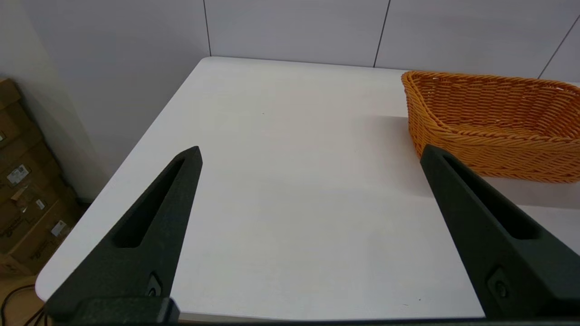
Along the camera's viewing axis, the table at column 290, row 180 is 39.4 cm out.
Along the camera's viewing axis, the orange-tan basket at column 490, row 122 is 52.6 cm out.
Along the camera's viewing axis, the surface at column 163, row 277 is 8.1 cm out.
Along the camera's viewing axis, the surface at column 411, row 120 is 47.9 cm out.
Along the camera's viewing axis, the surface at column 509, row 24 is 63.3 cm out.
Along the camera's viewing axis, the surface at column 231, row 188 is 37.6 cm out.
The estimated distance from the surface at column 231, row 188 to the orange-tan basket at column 490, row 122 is 47.3 cm.
By my estimate, the surface at column 464, row 279 is 30.0 cm from the camera.
